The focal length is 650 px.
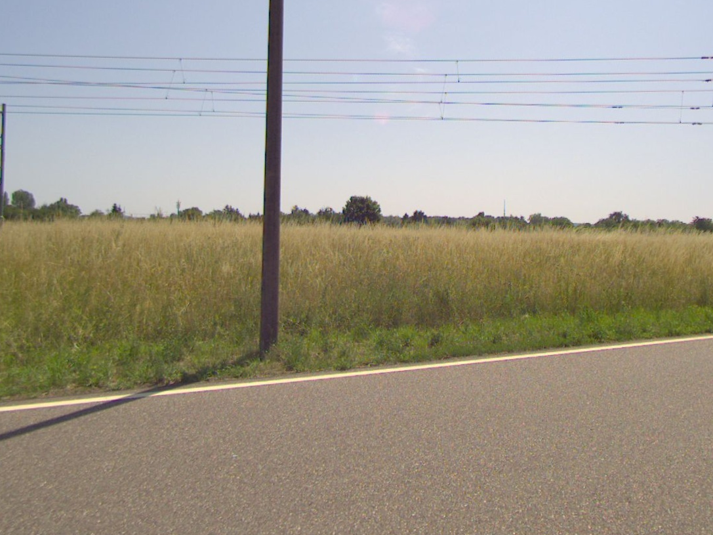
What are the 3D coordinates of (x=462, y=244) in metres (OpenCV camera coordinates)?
(2.08, -0.44, 12.72)

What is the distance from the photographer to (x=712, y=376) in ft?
21.2

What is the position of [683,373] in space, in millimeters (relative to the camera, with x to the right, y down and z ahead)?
(3283, 1009, 6571)

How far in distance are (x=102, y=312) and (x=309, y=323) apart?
2.61 m

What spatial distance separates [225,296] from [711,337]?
21.4ft

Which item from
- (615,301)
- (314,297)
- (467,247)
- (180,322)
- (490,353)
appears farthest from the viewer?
(467,247)

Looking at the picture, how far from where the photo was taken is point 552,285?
10.7 metres

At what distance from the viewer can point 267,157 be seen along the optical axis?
7.17 m

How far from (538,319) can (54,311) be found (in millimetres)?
6389

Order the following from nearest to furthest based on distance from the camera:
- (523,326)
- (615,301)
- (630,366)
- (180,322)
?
1. (630,366)
2. (180,322)
3. (523,326)
4. (615,301)

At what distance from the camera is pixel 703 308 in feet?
33.9

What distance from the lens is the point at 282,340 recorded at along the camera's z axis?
699 centimetres

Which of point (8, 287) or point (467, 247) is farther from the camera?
point (467, 247)

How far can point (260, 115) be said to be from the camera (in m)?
7.06

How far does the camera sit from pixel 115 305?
8.44m

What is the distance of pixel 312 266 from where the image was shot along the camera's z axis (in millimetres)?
10873

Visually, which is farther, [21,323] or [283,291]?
[283,291]

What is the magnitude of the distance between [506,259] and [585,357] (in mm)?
5156

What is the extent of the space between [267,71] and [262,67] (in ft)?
0.21

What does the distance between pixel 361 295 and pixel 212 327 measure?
85.6 inches

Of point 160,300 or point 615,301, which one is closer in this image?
point 160,300

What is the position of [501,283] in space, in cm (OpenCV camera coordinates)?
(231, 25, 1036)

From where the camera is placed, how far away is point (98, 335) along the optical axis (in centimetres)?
775
